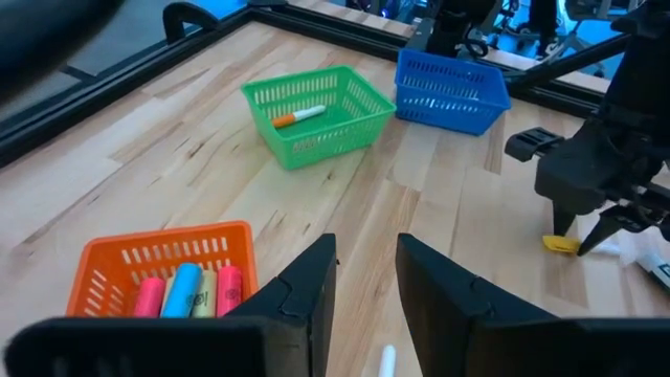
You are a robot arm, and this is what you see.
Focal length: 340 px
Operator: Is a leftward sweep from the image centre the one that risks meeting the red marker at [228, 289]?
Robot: yes
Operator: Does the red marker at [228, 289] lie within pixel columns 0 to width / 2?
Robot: yes
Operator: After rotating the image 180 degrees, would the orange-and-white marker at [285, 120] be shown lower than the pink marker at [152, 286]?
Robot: yes
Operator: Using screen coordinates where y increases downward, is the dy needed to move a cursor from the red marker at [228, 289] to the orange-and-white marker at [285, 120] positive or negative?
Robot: negative
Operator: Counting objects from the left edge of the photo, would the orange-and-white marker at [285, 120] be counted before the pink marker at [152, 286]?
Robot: no
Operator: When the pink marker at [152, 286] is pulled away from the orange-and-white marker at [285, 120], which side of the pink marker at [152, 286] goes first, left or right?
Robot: left
